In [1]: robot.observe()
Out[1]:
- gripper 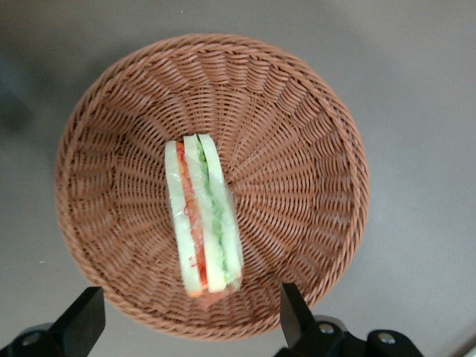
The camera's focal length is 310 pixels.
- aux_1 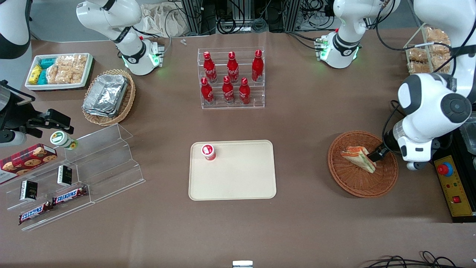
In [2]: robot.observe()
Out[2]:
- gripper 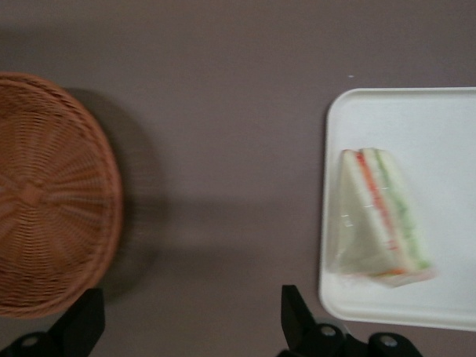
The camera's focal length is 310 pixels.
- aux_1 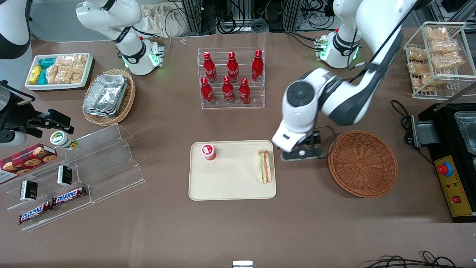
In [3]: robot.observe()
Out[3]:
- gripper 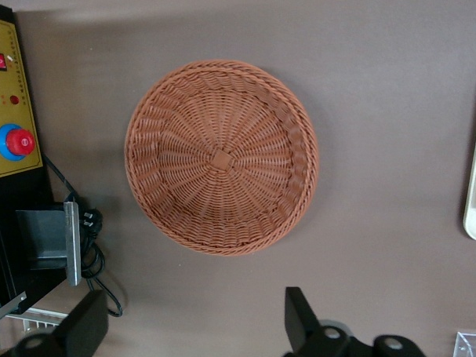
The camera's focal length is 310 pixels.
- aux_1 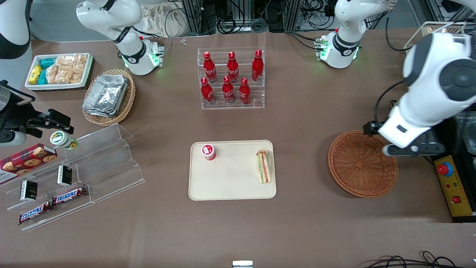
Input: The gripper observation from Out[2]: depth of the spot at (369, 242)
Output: 0.325 meters
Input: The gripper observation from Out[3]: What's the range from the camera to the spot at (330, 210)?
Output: 0.499 meters
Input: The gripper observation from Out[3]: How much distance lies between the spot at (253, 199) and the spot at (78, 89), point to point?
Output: 0.350 meters
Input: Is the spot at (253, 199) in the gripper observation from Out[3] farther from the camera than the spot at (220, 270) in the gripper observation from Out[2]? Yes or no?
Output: Yes
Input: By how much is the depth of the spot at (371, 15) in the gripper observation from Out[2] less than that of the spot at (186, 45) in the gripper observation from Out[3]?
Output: 0.131 meters
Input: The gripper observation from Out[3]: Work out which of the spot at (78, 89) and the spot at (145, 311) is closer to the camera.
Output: The spot at (78, 89)
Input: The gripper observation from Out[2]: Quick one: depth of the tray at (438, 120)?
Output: 0.336 meters
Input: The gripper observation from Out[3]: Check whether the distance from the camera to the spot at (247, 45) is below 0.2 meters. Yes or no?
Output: No
